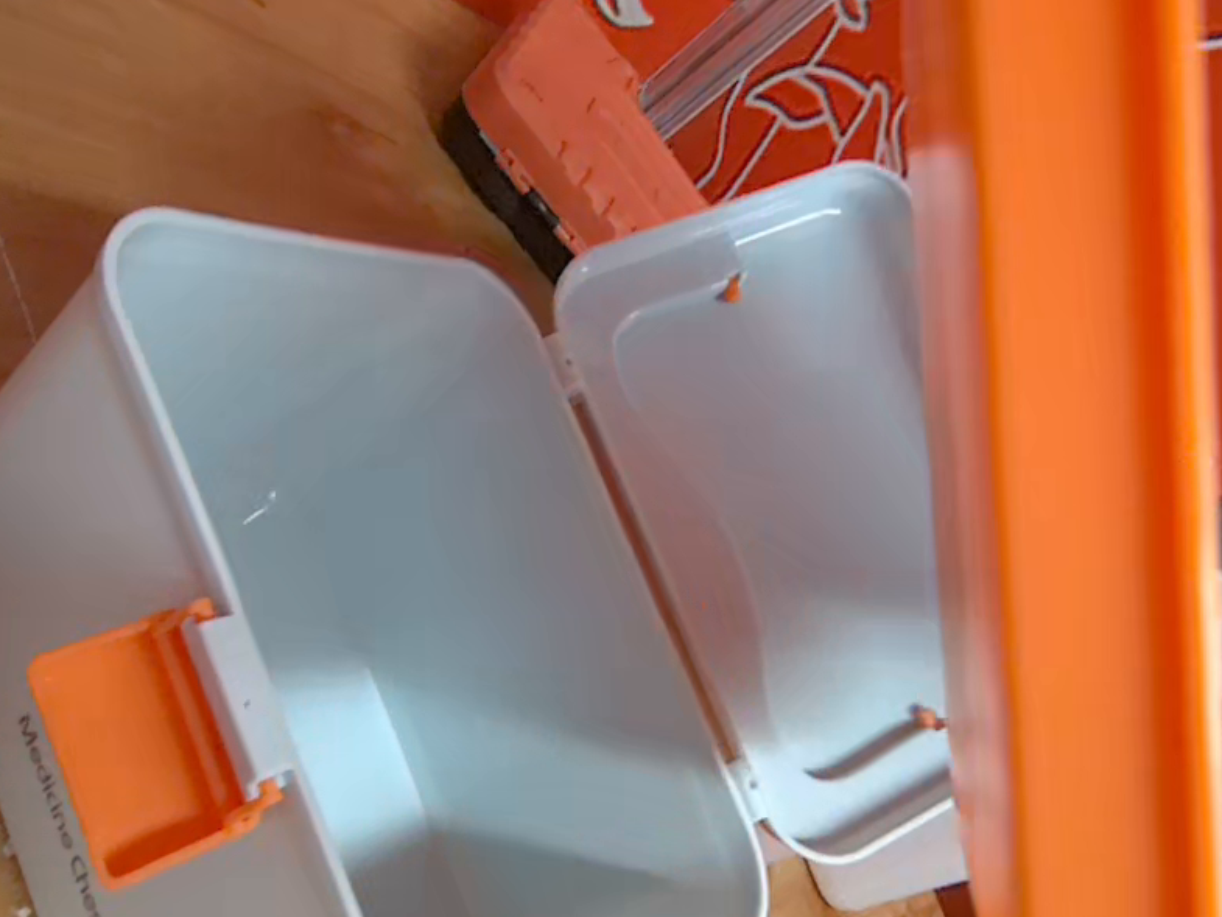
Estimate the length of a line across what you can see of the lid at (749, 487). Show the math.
Physical span ≈ 20.8 cm
Edge pixels: (728, 202), (776, 832)
Span in the image = √((776 − 728)² + (832 − 202)²) = 632 px
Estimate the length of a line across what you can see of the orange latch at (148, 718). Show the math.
Physical span ≈ 4.5 cm
Edge pixels: (116, 629), (197, 853)
Span in the image = √((197 − 116)² + (853 − 629)²) = 238 px
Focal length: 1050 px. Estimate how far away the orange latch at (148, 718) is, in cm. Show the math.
Depth = focal length × physical span ÷ span in the image = 1050 × 4.5 ÷ 238 = 19.9 cm
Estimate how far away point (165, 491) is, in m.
0.223
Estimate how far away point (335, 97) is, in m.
0.539
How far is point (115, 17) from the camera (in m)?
0.438
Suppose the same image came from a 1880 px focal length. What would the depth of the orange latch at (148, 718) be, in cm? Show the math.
Depth = focal length × physical span ÷ span in the image = 1880 × 4.5 ÷ 238 = 35.5 cm
